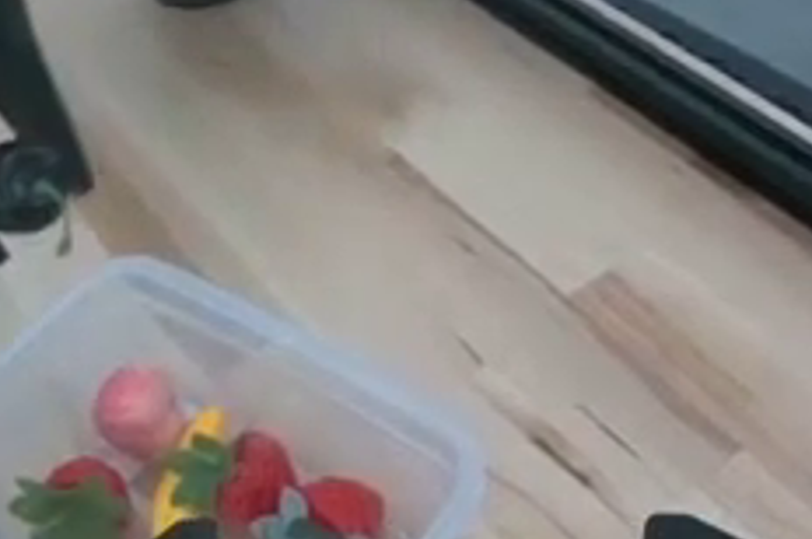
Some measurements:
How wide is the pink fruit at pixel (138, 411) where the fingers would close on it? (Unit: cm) approximately 3.3 cm
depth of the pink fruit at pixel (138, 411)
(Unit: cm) approximately 40.6 cm
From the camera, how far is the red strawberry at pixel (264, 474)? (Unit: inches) approximately 14.9 in
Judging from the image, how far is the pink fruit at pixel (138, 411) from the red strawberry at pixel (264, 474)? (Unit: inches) approximately 2.2 in
